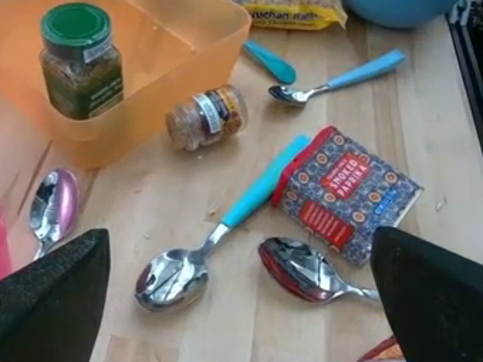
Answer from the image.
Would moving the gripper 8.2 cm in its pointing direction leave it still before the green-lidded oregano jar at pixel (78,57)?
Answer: Yep
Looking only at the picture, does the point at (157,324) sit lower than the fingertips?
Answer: Yep.
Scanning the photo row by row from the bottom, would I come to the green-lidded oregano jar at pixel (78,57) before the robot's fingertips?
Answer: Nope.
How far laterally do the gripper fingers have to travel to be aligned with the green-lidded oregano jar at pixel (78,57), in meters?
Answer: Roughly 0.087 m to the left for the green-lidded oregano jar at pixel (78,57).
